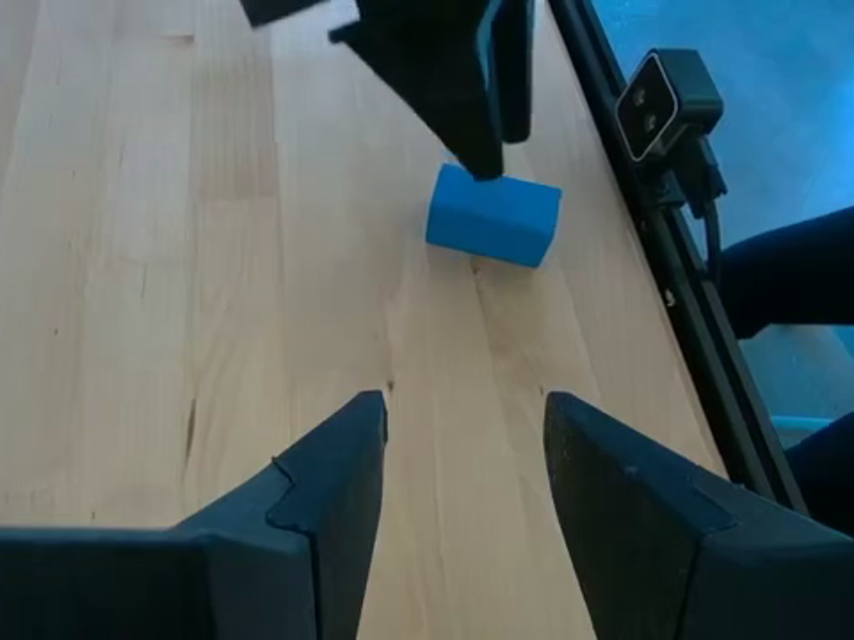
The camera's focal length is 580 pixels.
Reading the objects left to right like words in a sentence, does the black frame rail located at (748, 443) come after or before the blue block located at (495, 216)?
after
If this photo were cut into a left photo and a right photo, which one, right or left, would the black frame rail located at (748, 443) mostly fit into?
right
